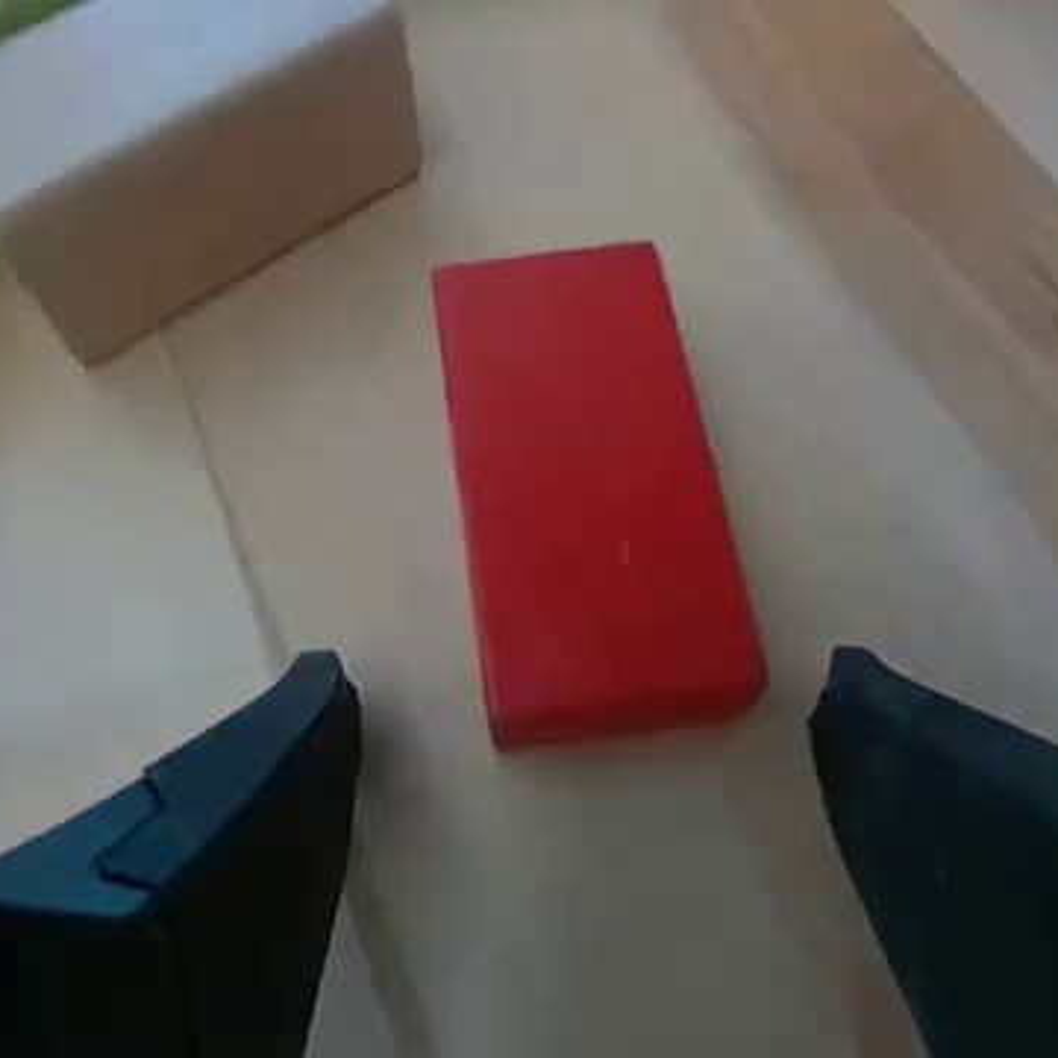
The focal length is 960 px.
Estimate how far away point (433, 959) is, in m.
0.101
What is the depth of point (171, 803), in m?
0.070
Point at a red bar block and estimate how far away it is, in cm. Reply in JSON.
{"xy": [615, 618], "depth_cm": 10.2}
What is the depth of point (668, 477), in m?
0.108
